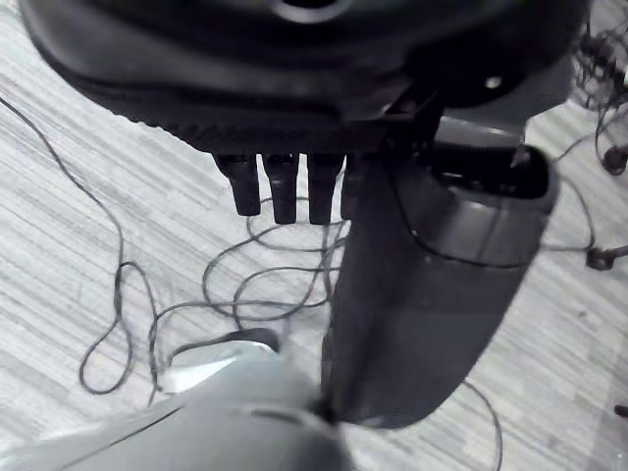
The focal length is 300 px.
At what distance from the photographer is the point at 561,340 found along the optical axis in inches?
34.72

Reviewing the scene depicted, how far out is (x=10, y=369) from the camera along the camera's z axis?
51.4cm

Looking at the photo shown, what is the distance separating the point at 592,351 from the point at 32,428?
4.571 feet

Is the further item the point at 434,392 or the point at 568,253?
the point at 568,253

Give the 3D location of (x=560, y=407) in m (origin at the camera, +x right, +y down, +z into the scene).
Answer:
(0.650, 0.452, 0.835)

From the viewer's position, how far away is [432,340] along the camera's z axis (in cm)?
6.3

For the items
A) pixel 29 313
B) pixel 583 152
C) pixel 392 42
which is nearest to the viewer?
pixel 392 42

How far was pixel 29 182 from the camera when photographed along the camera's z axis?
1.866ft

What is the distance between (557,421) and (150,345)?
1.049 m

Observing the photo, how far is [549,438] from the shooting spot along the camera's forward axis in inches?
31.60

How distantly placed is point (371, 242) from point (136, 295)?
657mm

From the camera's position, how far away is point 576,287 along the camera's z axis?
94.6cm

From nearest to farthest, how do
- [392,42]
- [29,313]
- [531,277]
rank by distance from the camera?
[392,42] < [29,313] < [531,277]

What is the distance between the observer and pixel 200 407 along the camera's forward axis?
0.707ft

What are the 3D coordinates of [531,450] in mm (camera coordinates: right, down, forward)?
(528, 534, 777)

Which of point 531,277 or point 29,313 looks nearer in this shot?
point 29,313

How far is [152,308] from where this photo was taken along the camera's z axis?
23.15 inches

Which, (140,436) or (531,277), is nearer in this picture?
(140,436)

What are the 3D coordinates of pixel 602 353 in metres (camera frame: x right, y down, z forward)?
(0.862, 0.337, 0.934)

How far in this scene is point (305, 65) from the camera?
0.154 feet

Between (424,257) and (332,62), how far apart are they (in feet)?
0.116

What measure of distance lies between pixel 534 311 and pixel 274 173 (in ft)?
3.222

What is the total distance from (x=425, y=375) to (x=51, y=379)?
0.724 metres
